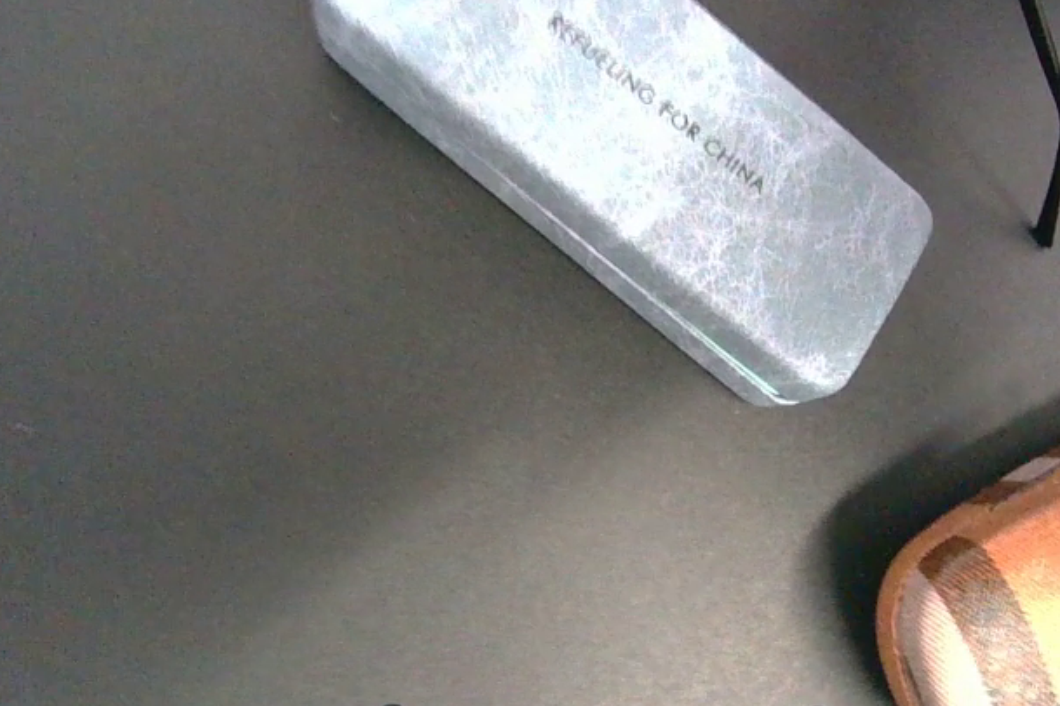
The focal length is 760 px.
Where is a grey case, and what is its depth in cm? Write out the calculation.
Location: (500, 18)
Opposite edges: (535, 227), (711, 15)
Size in the image = sqrt((711 - 535)^2 + (227 - 15)^2) = 276 px
Real size: about 7.1 cm
Depth = focal length * real size / size in the image = 760 * 7.1 / 276 = 19.6 cm
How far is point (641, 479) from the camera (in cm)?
20.3
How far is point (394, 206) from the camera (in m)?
0.198
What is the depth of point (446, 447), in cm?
19.0
